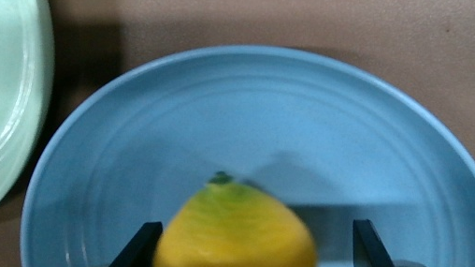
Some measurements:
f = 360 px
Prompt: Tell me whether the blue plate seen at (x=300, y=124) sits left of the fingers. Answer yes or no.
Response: no

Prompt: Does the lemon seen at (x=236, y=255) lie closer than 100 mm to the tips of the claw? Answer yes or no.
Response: yes

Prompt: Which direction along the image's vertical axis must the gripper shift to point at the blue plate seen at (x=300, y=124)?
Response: Up, in the camera frame.

